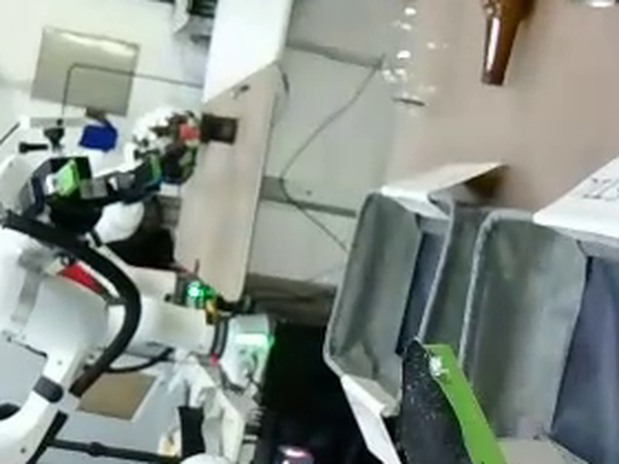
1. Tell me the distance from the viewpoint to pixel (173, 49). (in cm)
Approximately 535.5cm.
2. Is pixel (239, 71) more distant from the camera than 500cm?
No.
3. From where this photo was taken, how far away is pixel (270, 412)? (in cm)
Approximately 203.3cm.
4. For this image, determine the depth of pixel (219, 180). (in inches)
Approximately 93.5in.
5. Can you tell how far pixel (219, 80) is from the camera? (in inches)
Approximately 98.8in.
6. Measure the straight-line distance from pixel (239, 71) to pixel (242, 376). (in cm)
Approximately 88.6cm.
